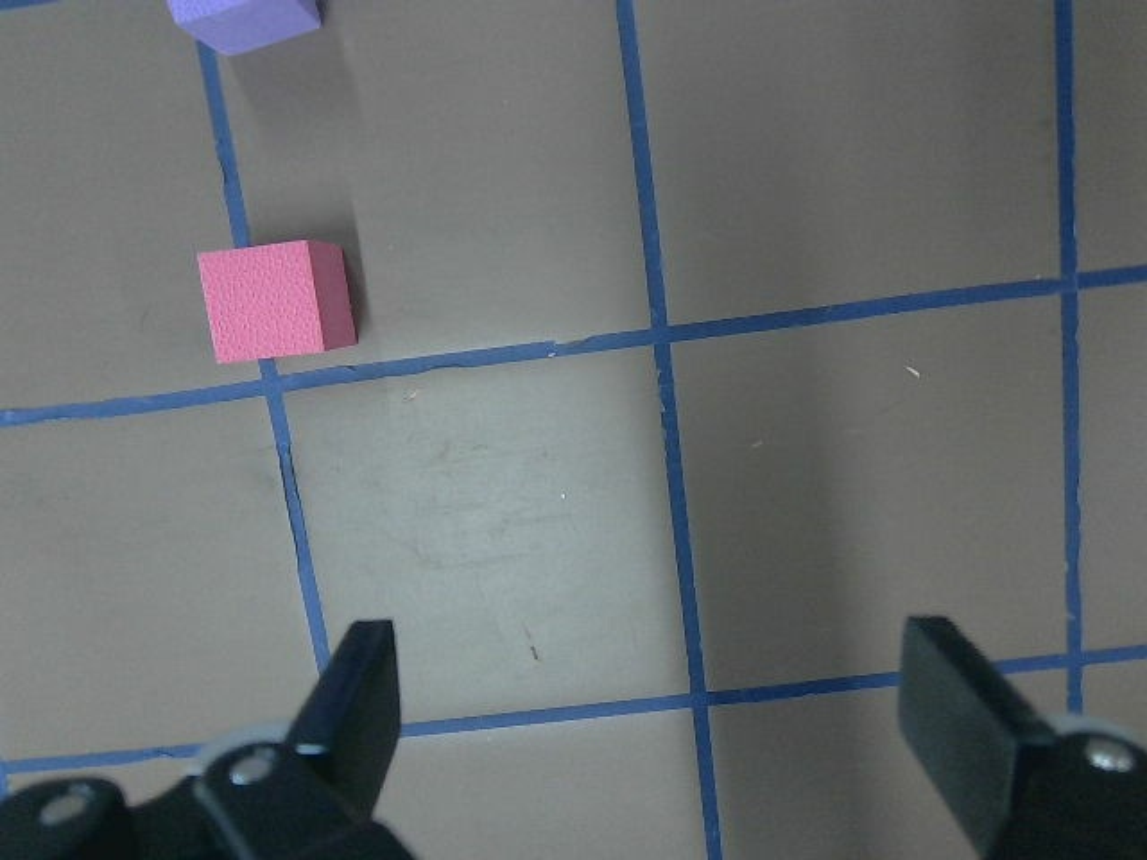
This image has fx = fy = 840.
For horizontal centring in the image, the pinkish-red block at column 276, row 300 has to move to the right.
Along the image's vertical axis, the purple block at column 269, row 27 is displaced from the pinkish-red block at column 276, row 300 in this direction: up.
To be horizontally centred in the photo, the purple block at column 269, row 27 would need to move right.
